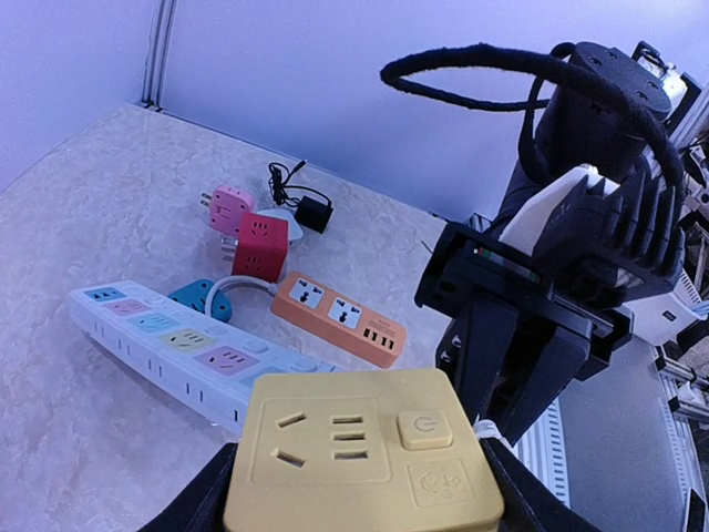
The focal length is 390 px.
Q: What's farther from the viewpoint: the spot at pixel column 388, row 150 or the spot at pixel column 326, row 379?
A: The spot at pixel column 388, row 150
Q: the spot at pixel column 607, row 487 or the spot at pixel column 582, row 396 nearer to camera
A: The spot at pixel column 607, row 487
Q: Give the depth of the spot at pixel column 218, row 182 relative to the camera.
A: Approximately 0.575 m
